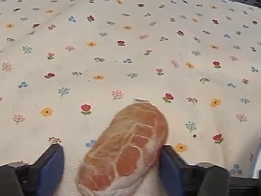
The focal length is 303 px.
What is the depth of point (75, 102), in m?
0.202
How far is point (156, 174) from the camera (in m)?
0.149
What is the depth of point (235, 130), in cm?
18.7
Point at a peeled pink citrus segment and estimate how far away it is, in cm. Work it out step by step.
Location: (123, 157)
Edges: (99, 136), (147, 173)
Apparent size = √((147 - 99)² + (173 - 136)²) = 61 px
Real size ≈ 2.9 cm
Distance = focal length · real size / apparent size = 303 · 2.9 / 61 = 14.4 cm
